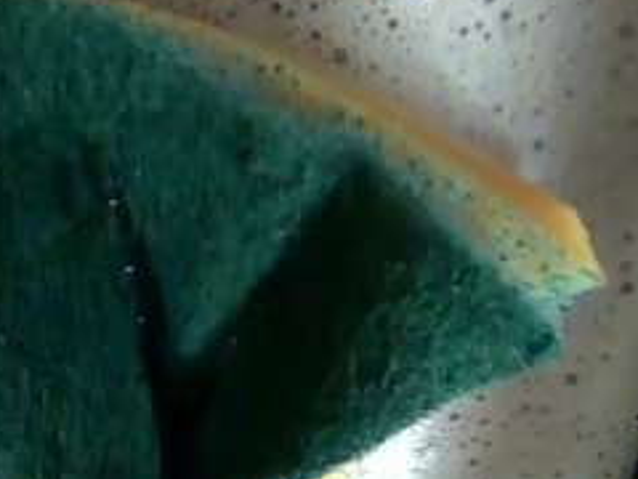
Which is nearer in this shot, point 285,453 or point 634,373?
point 285,453

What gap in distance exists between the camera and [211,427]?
0.087 metres

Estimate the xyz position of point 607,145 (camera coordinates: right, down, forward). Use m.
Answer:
(0.032, -0.010, 0.105)

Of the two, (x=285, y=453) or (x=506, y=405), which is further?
(x=506, y=405)

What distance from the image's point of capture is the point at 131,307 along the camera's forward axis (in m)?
0.083

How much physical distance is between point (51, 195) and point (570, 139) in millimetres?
59

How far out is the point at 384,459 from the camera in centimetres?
10.7

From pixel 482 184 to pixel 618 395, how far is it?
32 millimetres

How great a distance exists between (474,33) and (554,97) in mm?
12

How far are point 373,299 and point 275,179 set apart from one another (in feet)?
0.050

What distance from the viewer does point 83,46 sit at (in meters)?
0.080

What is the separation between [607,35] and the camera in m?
0.103

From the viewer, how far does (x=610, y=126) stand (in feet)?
0.345

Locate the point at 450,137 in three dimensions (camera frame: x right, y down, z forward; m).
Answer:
(0.014, -0.011, 0.101)

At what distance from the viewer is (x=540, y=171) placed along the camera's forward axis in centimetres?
10.4

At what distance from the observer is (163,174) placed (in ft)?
0.271

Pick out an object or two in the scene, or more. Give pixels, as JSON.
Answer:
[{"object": "sponge", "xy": [99, 299]}]
